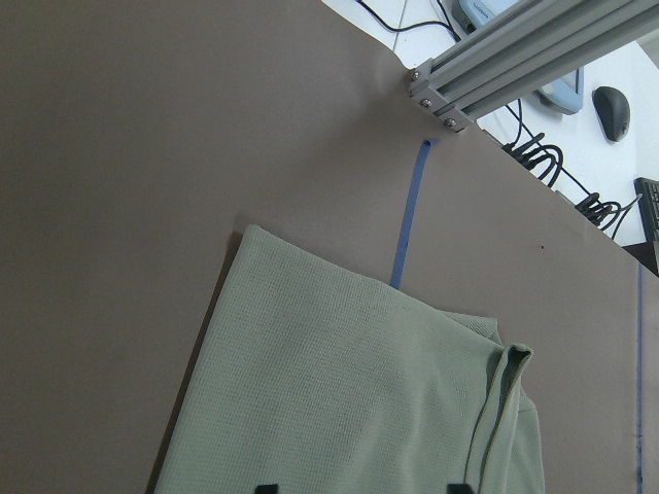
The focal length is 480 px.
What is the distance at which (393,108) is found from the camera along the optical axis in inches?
16.42

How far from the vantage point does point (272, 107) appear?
1.128ft

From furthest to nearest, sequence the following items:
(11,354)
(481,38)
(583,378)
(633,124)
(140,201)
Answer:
(633,124) > (583,378) > (481,38) > (140,201) > (11,354)

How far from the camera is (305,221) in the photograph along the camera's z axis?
341mm

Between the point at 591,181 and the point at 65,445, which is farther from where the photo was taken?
the point at 591,181

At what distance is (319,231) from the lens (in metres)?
0.346

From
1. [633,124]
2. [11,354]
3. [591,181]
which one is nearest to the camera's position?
[11,354]

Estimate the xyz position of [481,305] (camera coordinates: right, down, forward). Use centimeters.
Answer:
(13.7, 5.0, 43.5)

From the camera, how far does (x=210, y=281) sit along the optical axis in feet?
0.956

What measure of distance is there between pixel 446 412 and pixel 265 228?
0.205 meters

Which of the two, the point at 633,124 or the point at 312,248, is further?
the point at 633,124

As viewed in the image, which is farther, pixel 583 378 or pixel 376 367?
pixel 583 378

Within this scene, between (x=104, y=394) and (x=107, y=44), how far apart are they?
7.92 inches

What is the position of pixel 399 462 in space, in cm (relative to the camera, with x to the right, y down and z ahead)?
(4.9, 15.2, 34.1)

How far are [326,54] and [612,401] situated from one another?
47.8 cm

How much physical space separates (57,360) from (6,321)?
0.030m

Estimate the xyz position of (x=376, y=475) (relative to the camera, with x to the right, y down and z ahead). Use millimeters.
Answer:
(32, 155, 327)

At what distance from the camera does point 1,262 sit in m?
0.232

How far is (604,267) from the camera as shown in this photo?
0.584 meters

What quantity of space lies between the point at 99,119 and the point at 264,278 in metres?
0.134

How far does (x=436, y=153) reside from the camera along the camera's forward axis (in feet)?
1.438

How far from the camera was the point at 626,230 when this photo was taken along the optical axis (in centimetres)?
85.6

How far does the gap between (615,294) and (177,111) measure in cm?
54.5
